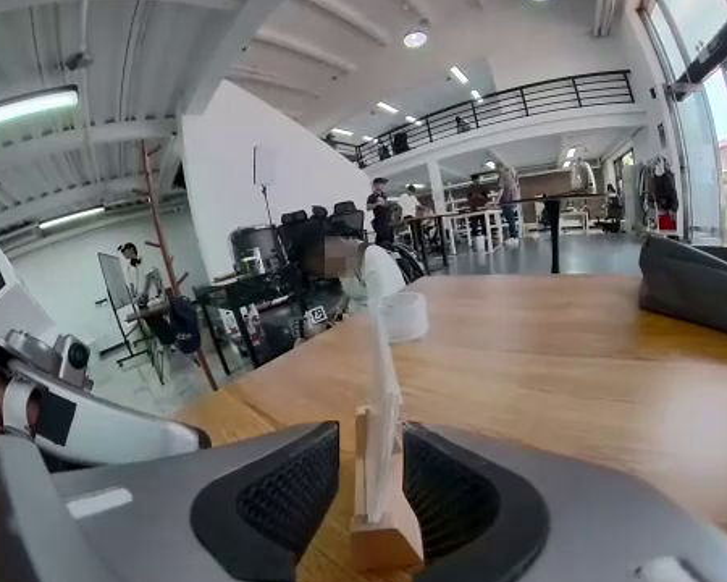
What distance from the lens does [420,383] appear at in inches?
11.44

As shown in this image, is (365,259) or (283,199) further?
(283,199)

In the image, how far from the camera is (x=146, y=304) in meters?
2.50

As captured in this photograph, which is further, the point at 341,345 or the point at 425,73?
the point at 425,73

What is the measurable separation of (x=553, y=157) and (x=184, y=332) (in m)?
6.41

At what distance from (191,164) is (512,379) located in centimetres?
302.3

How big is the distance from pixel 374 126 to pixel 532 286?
6.53 meters

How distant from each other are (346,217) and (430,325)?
281.5 centimetres

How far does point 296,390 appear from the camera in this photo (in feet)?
1.08

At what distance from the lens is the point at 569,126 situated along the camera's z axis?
3.31 meters

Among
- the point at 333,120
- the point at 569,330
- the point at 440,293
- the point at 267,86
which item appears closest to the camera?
the point at 569,330

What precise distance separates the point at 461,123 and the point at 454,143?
511mm

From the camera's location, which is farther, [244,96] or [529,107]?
[529,107]

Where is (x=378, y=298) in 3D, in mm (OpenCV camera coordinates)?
(67, 32, 1058)

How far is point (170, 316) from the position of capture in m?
1.01

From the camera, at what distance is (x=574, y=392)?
0.656ft

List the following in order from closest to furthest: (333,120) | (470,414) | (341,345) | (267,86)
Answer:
(470,414), (341,345), (267,86), (333,120)

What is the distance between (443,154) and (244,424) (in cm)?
603.6

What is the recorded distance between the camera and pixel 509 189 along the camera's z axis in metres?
4.05

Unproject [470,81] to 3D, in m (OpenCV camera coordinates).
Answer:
(2.283, -4.530, 4.080)

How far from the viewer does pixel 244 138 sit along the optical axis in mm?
2609

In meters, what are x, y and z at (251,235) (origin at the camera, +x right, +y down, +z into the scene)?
(-1.272, -0.637, 2.602)

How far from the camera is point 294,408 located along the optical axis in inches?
11.38
